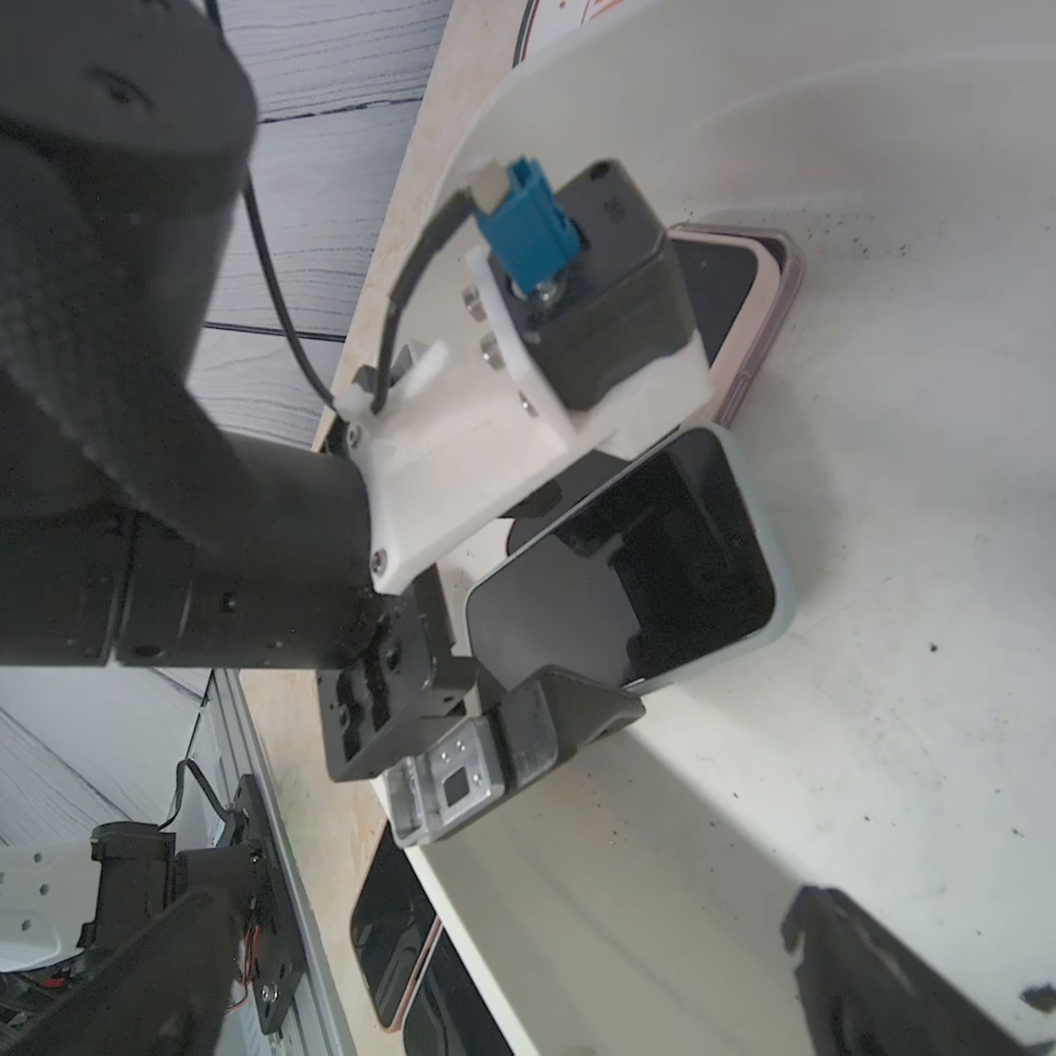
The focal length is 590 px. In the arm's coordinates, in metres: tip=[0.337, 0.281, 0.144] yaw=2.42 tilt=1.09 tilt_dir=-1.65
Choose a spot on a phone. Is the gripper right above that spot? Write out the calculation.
Phone: pixel (649, 568)
Spot straight below the gripper: (848, 846)
Offset right in the image ≈ -0.043 m
Offset up in the image ≈ 0.086 m
Image right, in the arm's axes = (cos(yaw), sin(yaw)) = (cos(2.42), sin(2.42)) = (-0.751, 0.661)
Image up, in the arm's axes = (-sin(yaw), cos(yaw)) = (-0.661, -0.751)
Move = offset right · image right + offset up · image up = -0.043 · (-0.751, 0.661) + 0.086 · (-0.661, -0.751) = (-0.025, -0.093) m
Goal = tip + move = (0.337, 0.281) + (-0.025, -0.093) = (0.312, 0.188) m
Distance to move = √((-0.025)² + (-0.093)²) = 0.096 m
Lined up (within 0.02 m)? 0.096 ≥ 0.02, so no
